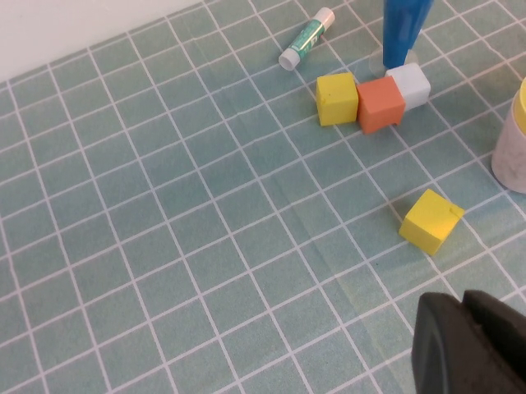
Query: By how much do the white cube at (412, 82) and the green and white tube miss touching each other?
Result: 3.6 in
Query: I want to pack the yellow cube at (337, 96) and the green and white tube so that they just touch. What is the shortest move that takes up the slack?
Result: 1.9 in
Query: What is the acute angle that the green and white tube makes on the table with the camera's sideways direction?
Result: 53 degrees
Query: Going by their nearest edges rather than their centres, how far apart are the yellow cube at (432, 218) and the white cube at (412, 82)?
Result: 4.2 in
